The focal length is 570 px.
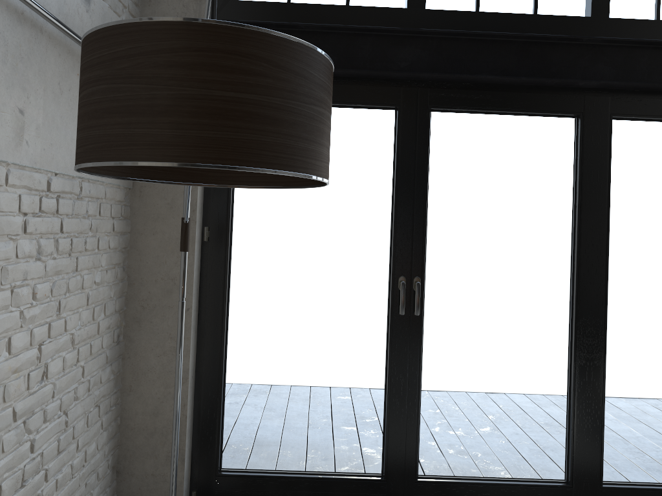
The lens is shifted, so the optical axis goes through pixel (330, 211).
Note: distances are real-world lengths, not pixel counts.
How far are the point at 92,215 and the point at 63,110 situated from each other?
507mm

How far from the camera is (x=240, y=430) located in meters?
4.33

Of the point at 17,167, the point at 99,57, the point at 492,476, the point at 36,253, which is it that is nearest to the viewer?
the point at 99,57

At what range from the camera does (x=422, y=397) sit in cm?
539

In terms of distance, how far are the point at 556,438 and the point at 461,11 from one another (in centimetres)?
330

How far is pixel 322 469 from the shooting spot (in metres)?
3.70

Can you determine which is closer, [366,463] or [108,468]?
[108,468]

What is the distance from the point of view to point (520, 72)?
10.2 feet

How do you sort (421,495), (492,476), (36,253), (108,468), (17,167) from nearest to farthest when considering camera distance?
(17,167), (36,253), (108,468), (421,495), (492,476)

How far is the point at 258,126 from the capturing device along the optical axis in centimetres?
107

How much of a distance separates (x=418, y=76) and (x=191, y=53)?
221 cm

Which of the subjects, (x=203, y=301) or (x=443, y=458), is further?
(x=443, y=458)

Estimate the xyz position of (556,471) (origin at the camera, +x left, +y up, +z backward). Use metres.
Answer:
(-1.50, -1.74, -3.81)

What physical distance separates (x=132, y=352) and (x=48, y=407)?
31.9 inches

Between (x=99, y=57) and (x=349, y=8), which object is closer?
(x=99, y=57)

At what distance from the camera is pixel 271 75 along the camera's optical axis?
42.8 inches

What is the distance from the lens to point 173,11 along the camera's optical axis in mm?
2991

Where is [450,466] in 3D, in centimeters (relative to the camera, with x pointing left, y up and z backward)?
(-79, -171, -381)

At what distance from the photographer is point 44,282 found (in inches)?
81.2

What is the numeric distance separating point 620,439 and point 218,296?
3449 millimetres

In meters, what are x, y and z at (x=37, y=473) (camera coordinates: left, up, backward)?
(1.06, -0.95, -2.07)

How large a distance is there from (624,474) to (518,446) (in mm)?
712

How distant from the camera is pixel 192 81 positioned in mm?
1036
